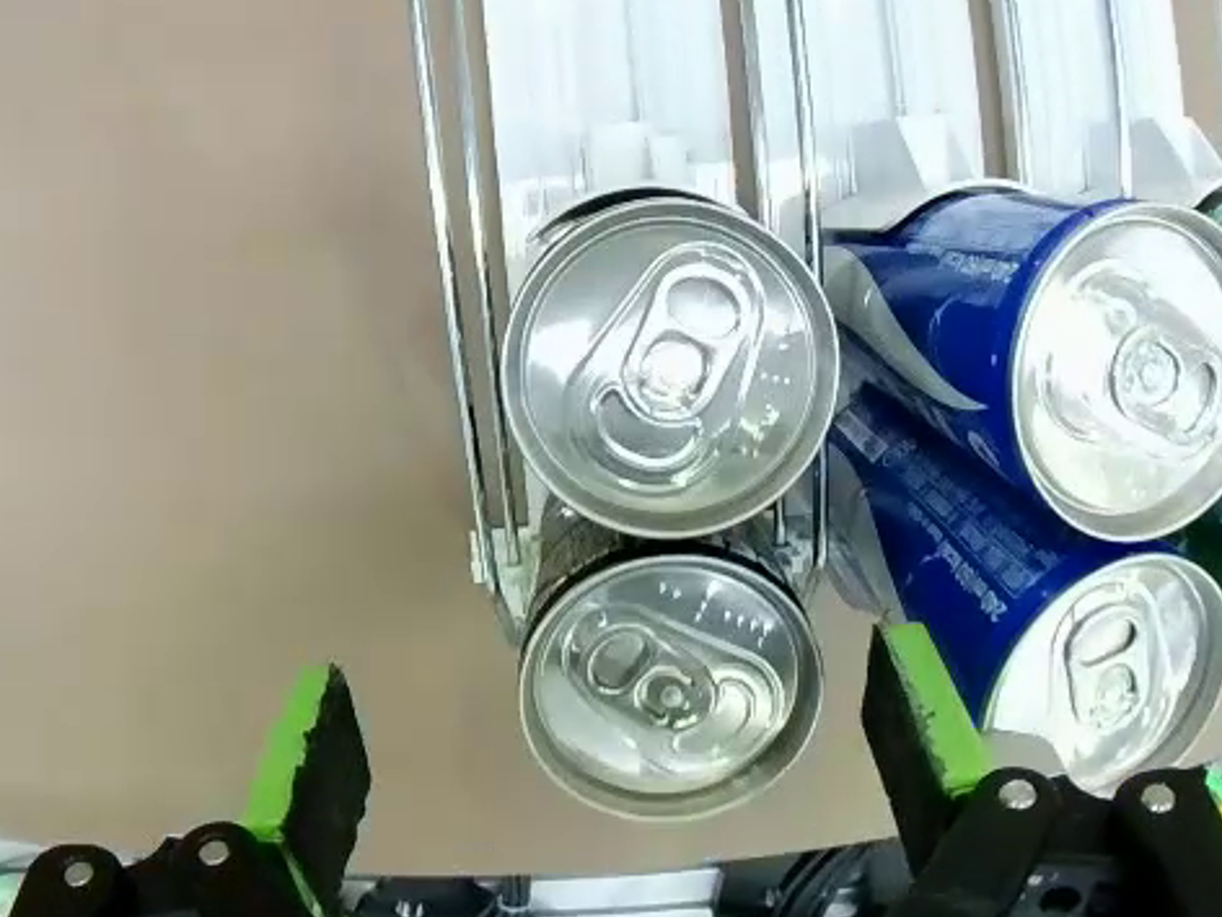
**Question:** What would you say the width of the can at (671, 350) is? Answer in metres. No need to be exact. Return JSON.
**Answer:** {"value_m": 0.05}

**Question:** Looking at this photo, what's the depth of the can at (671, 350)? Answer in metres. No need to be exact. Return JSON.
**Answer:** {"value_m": 0.14}

